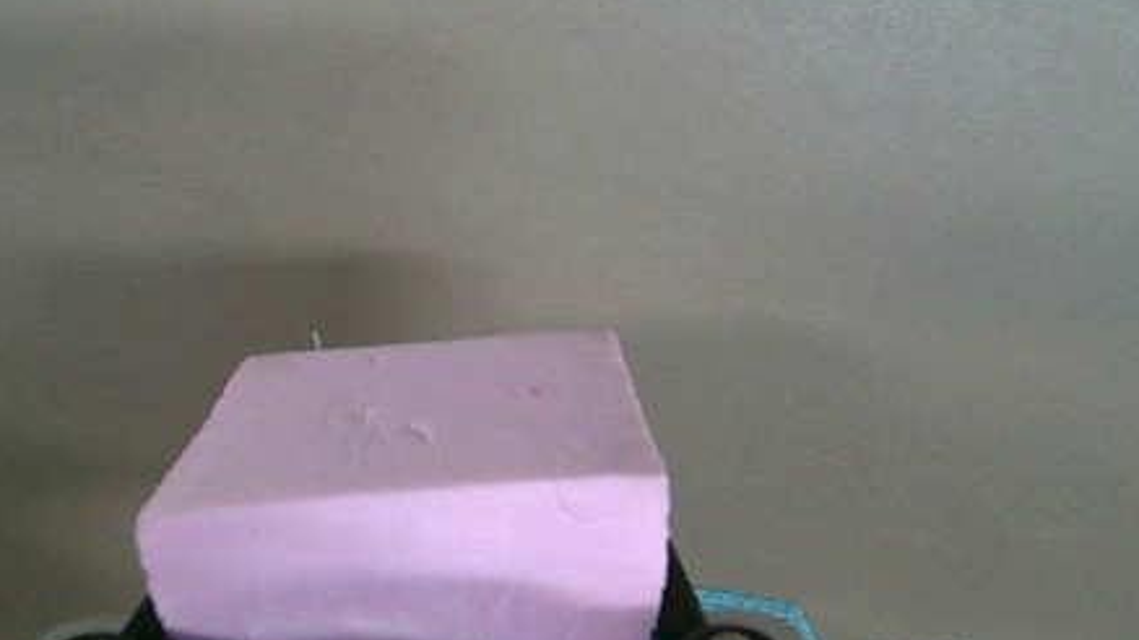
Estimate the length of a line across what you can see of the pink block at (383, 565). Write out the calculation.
Real size ≈ 6.1 cm
Endpoints: (144, 565), (664, 565)
Size in the image = 664 - 144 = 520 px
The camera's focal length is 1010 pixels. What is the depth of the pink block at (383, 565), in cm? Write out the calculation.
Depth = focal length · real size / size in the image = 1010 · 6.1 / 520 = 11.8 cm
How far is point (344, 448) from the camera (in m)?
0.130
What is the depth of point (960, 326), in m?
0.258
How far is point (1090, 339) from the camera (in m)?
0.259
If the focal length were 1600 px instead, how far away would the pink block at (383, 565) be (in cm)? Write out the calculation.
Depth = focal length · real size / size in the image = 1600 · 6.1 / 520 = 18.8 cm
